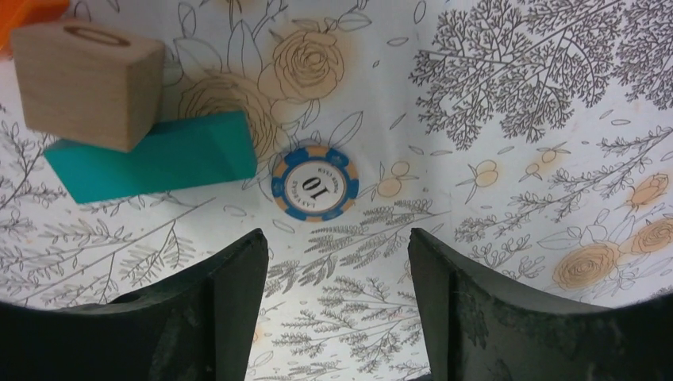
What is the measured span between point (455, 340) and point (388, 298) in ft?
0.393

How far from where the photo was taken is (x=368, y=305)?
21.1cm

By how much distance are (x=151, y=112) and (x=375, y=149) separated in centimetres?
9.0

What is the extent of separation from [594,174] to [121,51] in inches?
8.18

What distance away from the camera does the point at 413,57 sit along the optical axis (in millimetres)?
132

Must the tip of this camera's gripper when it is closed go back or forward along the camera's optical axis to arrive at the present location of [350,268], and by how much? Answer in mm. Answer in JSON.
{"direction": "forward", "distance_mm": 43}

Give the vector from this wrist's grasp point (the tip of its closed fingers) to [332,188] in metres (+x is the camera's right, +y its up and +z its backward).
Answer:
(-0.003, 0.021, -0.012)

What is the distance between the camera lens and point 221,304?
9.2 centimetres

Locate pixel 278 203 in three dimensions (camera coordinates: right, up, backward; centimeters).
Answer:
(-2.9, -0.4, -16.4)

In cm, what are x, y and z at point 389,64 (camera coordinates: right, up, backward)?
(1.9, 5.0, -13.3)

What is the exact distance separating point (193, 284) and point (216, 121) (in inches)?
2.73

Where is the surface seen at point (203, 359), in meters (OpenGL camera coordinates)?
(-0.033, -0.039, -0.081)

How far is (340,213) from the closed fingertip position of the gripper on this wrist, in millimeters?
22

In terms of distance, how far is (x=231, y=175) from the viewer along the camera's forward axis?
14.1cm

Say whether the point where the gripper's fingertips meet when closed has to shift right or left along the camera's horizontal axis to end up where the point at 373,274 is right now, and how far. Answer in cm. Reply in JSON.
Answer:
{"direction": "right", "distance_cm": 2.0}

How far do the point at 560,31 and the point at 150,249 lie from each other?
0.680 feet

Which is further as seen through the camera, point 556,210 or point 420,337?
point 420,337

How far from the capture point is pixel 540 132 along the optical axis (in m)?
0.155

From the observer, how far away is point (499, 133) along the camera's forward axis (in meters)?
0.153

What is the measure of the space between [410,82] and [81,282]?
0.639 ft

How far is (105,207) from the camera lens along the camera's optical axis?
0.515ft

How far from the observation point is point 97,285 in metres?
0.183

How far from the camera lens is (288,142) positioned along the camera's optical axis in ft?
0.483

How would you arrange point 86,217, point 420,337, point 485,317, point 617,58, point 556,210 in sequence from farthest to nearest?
point 420,337 → point 556,210 → point 86,217 → point 617,58 → point 485,317

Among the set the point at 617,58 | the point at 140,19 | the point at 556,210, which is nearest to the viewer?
the point at 140,19

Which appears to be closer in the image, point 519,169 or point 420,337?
point 519,169

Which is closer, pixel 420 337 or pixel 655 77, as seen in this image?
pixel 655 77
